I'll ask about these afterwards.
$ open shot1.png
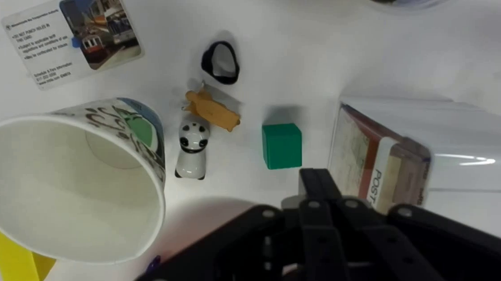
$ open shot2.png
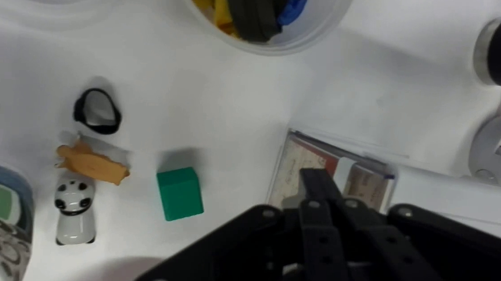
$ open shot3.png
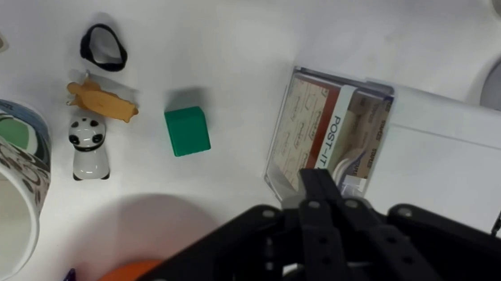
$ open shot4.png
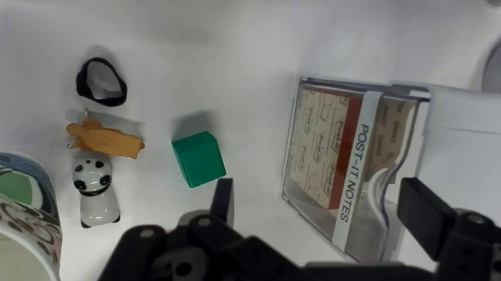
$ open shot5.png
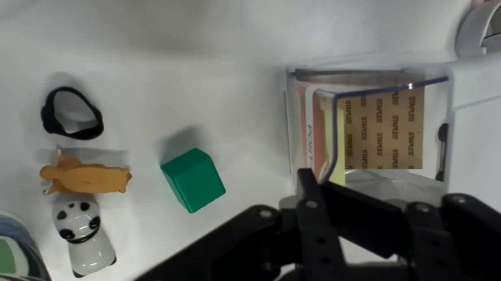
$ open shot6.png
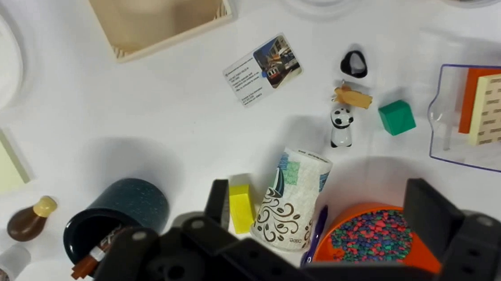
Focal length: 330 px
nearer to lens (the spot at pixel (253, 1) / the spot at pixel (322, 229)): the spot at pixel (253, 1)
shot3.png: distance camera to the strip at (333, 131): 20.8cm
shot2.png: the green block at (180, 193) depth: 24.8cm
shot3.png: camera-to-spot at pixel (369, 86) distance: 18.8cm
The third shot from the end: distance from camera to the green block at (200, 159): 24.0cm
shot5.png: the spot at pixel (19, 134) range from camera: 18.8cm
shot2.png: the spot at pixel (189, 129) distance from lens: 26.7cm
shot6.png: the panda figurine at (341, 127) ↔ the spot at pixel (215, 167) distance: 17.5cm
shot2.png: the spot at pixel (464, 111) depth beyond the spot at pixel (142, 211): 9.2cm
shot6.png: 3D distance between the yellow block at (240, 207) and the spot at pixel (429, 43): 30.6cm
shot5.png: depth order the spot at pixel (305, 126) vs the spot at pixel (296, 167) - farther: the spot at pixel (296, 167)
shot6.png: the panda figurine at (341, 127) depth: 40.6cm
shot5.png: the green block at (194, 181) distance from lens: 21.8cm
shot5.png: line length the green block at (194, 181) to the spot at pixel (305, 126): 8.2cm
